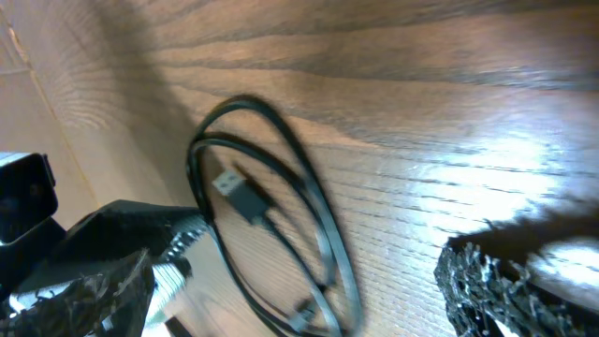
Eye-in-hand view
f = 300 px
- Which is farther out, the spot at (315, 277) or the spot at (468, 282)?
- The spot at (315, 277).
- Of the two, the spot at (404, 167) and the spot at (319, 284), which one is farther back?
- The spot at (319, 284).
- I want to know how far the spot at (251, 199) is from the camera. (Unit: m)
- 0.151 m.
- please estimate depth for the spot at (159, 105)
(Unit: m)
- 0.187 m.
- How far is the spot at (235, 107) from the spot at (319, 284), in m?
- 0.089 m.
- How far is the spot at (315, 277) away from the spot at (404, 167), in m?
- 0.080 m.
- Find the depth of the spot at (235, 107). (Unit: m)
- 0.130 m.
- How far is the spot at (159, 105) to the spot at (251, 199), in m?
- 0.091 m.
